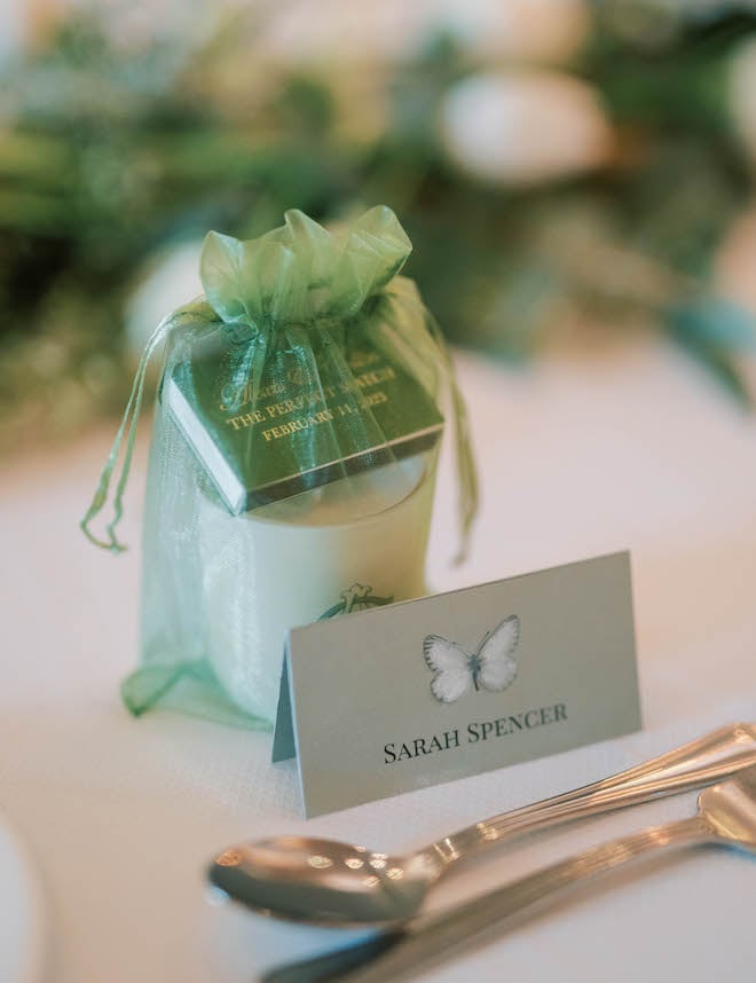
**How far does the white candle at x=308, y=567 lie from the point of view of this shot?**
432 millimetres

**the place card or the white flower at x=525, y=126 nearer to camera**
The place card

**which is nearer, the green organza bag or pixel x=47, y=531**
The green organza bag

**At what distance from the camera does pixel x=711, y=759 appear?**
439 millimetres

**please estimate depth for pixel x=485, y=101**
721 millimetres

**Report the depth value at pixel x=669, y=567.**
538 millimetres

